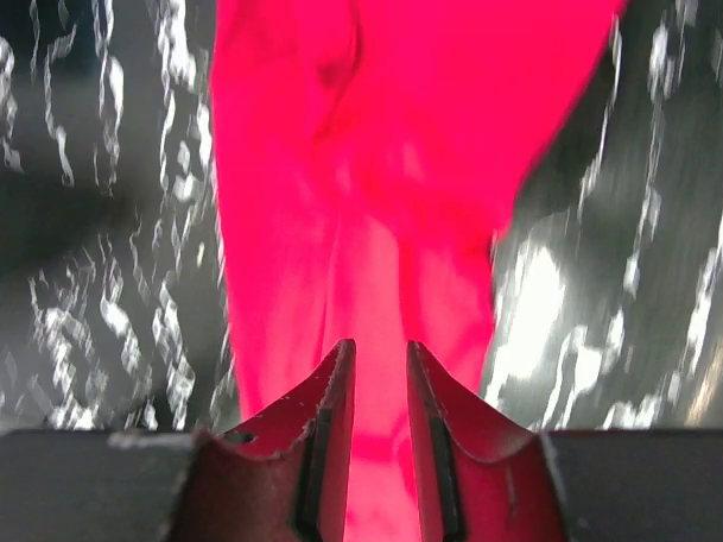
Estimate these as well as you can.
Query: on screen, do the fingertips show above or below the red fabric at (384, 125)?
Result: In the image, the fingertips are below the red fabric at (384, 125).
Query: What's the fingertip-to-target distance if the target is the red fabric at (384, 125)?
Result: The Euclidean distance from the gripper fingertips to the red fabric at (384, 125) is 0.14m.
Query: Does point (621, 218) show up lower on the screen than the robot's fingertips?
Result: No.
